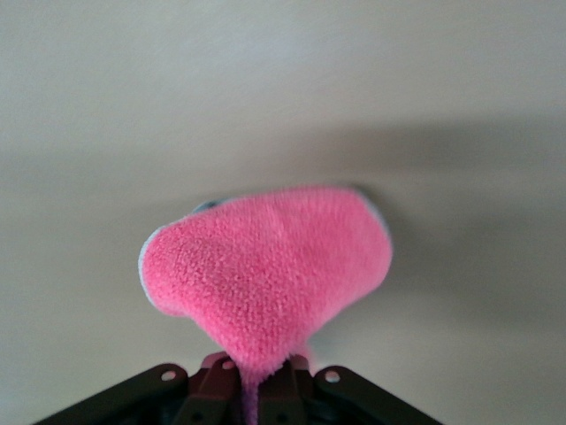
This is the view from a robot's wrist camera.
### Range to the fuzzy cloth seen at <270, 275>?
From where the picture was taken, the fuzzy cloth seen at <270, 275> is about 5.4 inches away.

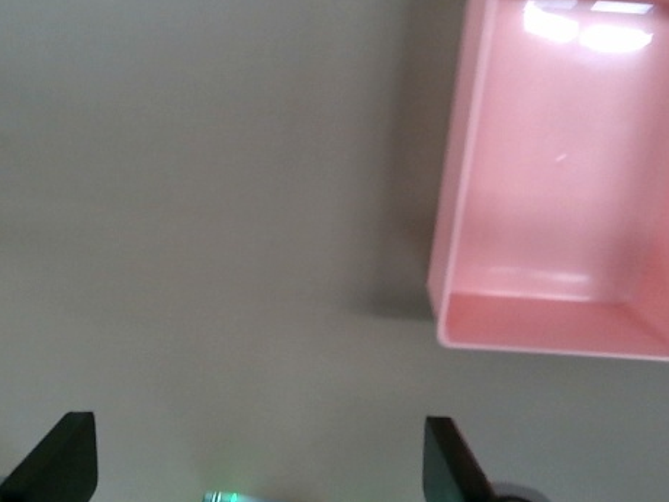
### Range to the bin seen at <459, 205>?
From where the picture was taken, the bin seen at <459, 205> is about 19.0 inches away.

